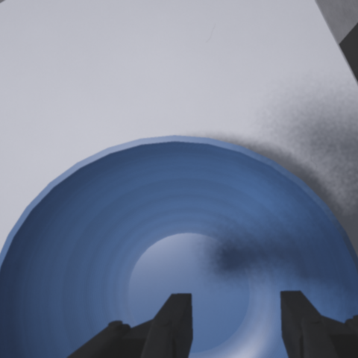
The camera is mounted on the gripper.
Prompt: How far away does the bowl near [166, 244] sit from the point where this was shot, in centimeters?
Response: 20.3 centimeters

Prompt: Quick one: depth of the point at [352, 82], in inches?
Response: 7.2 inches

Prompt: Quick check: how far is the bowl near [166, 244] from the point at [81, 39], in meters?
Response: 0.145 meters

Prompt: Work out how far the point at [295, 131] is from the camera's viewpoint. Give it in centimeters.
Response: 19.1 centimeters

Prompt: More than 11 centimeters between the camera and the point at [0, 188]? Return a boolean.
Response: true

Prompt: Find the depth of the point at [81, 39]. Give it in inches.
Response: 8.4 inches

